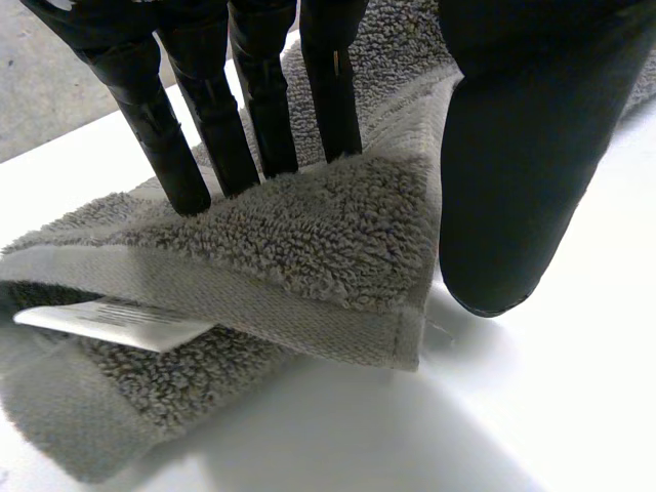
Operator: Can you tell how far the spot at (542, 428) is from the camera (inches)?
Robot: It's 7.6 in away.
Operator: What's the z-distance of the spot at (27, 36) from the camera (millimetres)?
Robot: Close to 507 mm.
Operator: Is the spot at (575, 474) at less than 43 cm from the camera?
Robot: Yes.
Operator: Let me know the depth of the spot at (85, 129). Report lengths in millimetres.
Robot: It's roughly 494 mm from the lens.
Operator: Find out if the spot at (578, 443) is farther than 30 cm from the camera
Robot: No.
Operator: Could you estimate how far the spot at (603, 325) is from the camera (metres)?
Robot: About 0.222 m from the camera.
